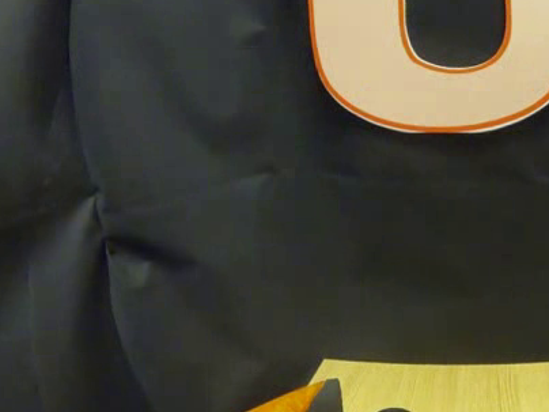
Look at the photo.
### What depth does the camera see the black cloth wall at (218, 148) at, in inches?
22.4

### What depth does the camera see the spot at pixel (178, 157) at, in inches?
21.6

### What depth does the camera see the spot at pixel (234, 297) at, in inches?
24.5

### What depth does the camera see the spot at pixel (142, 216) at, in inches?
21.5

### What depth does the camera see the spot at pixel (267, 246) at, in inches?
24.5

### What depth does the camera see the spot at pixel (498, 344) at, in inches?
21.1

